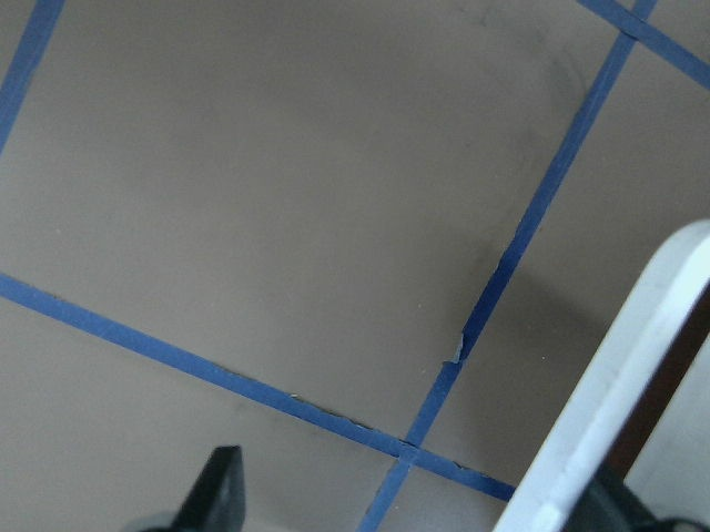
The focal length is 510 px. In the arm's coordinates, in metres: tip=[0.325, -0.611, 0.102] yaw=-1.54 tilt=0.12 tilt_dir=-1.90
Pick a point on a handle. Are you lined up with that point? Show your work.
Handle: pixel (621, 378)
Spot straight below the gripper: (359, 355)
Offset right in the picture ~ 0.044 m
Offset up in the picture ~ 0.038 m, ignoring height (the point only appears below the landing spot because of the viewpoint)
Picture right, in the arm's axes = (cos(yaw), sin(yaw)) = (cos(-1.54), sin(-1.54)) = (0.031, -1.000)
Picture up, in the arm's axes = (-sin(yaw), cos(yaw)) = (1.000, 0.031)
Move = offset right * picture right + offset up * picture up = 0.044 * (0.031, -1.000) + 0.038 * (1.000, 0.031) = (0.039, -0.043) m
Target = tip + move = (0.325, -0.611) + (0.039, -0.043) = (0.364, -0.654) m
Distance to move = sqrt(0.039**2 + (-0.043)**2) = 0.058 m
Lined up (within 0.02 m)? 0.058 >= 0.02, so no
